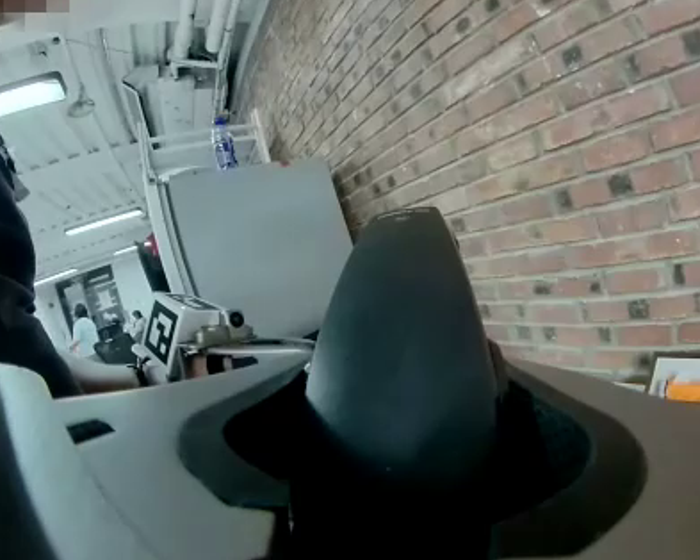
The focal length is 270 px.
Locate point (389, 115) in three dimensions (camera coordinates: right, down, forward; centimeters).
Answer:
(9.4, -45.5, 65.1)

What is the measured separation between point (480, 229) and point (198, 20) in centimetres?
190.9

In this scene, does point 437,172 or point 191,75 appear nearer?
point 437,172

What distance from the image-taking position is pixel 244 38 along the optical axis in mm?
1366

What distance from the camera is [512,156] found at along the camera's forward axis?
0.423 m

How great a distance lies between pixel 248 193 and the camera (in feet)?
2.471

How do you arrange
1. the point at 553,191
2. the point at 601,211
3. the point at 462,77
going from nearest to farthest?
the point at 601,211 → the point at 553,191 → the point at 462,77

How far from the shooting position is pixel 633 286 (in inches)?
12.52

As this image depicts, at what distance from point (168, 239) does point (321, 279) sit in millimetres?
442

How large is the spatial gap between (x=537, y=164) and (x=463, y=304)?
0.471m

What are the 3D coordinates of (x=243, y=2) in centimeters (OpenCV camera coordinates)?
(-75.4, -157.2, 109.2)

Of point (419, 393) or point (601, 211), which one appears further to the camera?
point (601, 211)

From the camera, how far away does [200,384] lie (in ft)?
0.299

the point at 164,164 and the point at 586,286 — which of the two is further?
the point at 164,164

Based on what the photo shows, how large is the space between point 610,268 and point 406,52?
68.0 cm

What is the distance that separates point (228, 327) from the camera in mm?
302

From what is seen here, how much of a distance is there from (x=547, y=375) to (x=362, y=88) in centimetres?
87.2

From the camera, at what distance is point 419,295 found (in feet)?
0.339

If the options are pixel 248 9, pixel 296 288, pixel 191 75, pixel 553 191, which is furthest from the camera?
pixel 191 75

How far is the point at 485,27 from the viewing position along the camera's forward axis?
1.107 feet

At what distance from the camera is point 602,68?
0.217 m

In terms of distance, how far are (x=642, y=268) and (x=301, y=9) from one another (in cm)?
142.1

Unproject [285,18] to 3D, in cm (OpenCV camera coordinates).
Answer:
(-37.5, -117.9, 91.9)
